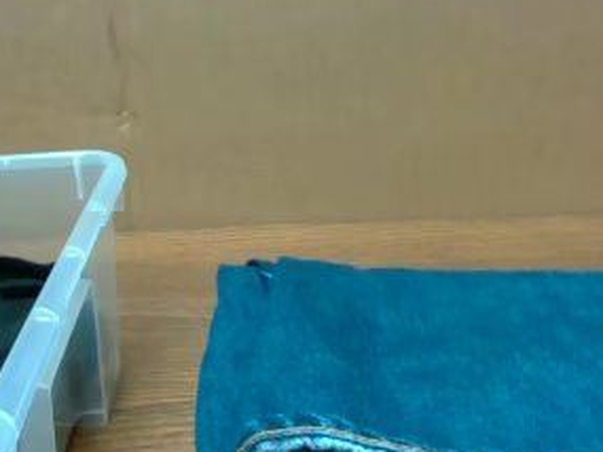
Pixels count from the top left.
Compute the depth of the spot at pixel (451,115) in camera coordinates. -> 0.621 meters
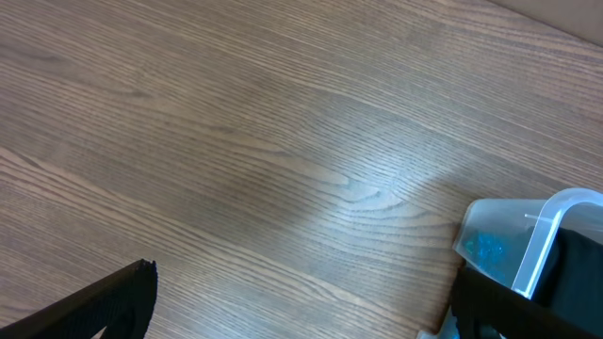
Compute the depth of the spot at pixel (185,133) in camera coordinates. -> 0.356 meters
